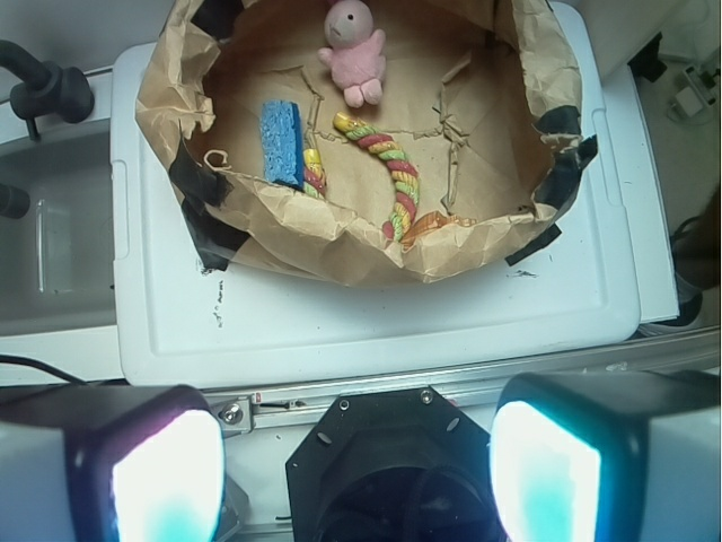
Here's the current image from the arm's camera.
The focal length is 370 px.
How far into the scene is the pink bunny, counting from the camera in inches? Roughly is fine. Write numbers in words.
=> eleven inches
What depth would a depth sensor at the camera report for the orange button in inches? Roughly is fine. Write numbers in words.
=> not in frame
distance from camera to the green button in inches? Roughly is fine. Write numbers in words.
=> not visible
